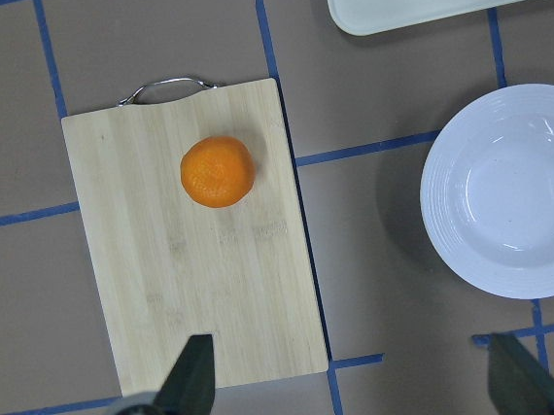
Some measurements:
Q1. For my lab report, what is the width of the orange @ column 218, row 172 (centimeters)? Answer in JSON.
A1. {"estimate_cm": 6.9}

